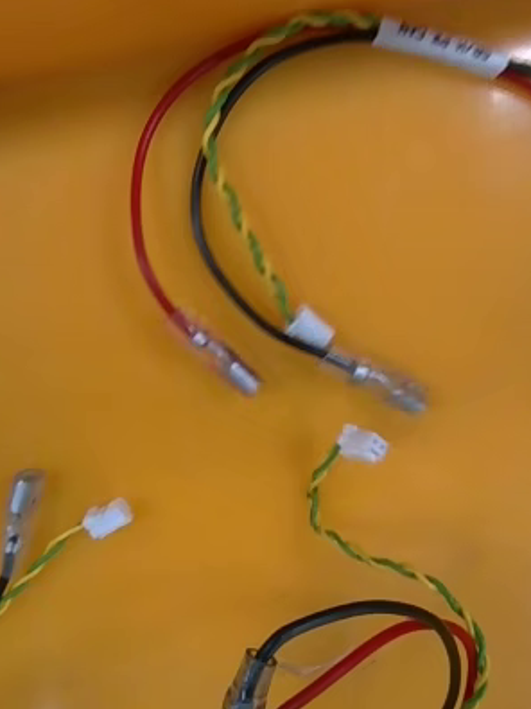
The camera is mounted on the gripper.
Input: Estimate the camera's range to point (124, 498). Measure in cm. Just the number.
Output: 14.1
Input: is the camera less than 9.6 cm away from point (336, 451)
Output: no
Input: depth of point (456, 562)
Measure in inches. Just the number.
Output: 5.9
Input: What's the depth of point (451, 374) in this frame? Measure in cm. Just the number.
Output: 14.2
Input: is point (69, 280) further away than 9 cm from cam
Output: yes
